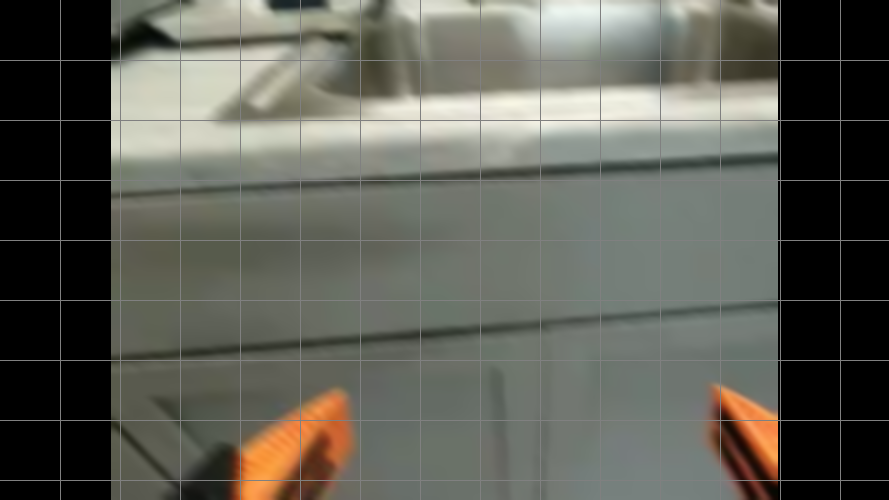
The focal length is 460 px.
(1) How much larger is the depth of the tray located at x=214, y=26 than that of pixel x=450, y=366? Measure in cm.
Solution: about 10.4 centimetres
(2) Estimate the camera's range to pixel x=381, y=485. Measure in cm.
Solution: about 65.4 centimetres
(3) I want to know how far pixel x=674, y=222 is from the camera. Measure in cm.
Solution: about 37.8 centimetres
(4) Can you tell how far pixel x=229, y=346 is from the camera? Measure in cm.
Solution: about 47.3 centimetres
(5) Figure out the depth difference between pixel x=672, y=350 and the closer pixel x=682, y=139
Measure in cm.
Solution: about 14.2 centimetres
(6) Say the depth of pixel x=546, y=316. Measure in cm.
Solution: about 44.6 centimetres
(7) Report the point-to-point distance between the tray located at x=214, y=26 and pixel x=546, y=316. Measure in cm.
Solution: about 49.4 centimetres
